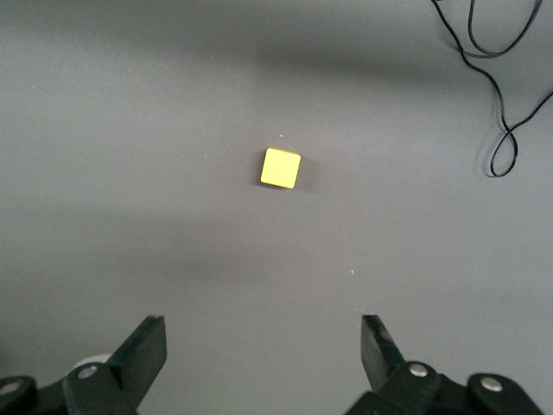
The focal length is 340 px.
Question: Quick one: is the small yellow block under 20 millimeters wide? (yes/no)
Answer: No.

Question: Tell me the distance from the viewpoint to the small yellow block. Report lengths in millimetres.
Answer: 485 millimeters.

